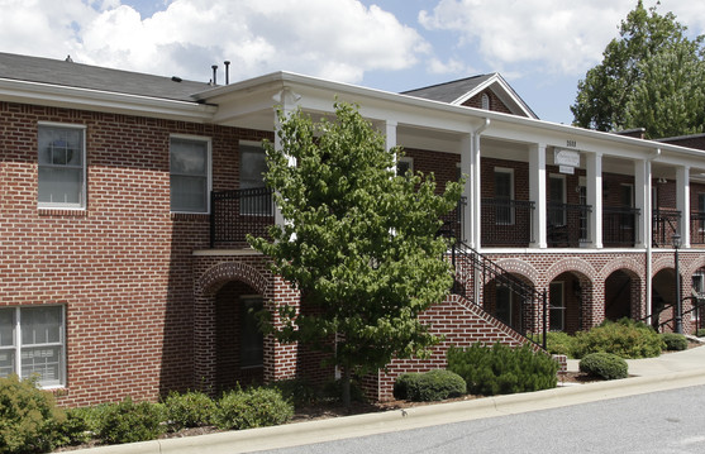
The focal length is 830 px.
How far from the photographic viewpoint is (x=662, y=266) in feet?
84.9

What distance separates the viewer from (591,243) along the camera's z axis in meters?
23.8

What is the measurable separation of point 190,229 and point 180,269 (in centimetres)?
82

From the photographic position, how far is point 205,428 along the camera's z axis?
11.8 metres

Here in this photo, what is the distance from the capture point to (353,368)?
1339 centimetres

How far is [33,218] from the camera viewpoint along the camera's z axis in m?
13.6

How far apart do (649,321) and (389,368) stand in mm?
15495

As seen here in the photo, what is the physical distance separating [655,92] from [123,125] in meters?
43.3

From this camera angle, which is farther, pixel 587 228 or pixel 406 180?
pixel 587 228

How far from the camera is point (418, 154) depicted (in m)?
22.1

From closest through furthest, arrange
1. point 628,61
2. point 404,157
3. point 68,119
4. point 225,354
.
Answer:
point 68,119 → point 225,354 → point 404,157 → point 628,61

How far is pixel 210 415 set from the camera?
1178 centimetres

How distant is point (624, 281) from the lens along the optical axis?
27573 millimetres

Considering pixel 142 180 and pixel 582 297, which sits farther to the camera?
pixel 582 297

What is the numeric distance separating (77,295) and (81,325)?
0.54m

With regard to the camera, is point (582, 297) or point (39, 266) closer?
point (39, 266)

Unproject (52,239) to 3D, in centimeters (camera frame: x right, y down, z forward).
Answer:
(-519, 23, 1389)

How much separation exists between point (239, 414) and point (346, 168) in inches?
161

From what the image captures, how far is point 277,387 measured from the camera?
44.0 feet

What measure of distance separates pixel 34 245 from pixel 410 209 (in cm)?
636

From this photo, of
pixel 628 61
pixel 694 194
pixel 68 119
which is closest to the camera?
pixel 68 119

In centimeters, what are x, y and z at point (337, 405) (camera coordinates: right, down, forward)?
(-28, 292, 1383)

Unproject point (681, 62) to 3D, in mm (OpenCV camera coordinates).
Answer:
(19686, -10011, 52616)
